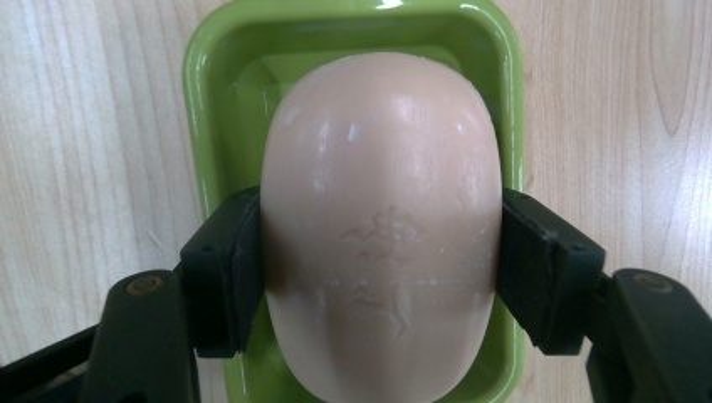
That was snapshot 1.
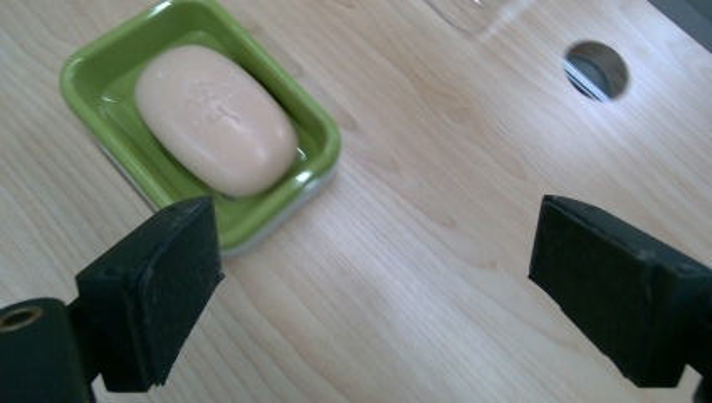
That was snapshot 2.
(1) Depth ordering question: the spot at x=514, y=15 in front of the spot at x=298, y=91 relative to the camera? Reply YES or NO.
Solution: NO
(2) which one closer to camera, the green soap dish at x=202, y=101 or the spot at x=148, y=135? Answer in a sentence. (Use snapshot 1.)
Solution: The nearer one is the green soap dish at x=202, y=101.
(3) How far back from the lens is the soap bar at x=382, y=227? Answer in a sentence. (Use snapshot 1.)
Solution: The camera is 76 mm from the soap bar at x=382, y=227.
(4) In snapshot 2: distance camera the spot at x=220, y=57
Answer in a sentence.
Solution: That's 191 mm.
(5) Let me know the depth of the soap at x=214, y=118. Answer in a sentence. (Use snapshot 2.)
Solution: It's 177 mm away.
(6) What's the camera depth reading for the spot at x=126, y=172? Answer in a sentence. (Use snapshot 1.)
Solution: I'd say 127 mm.
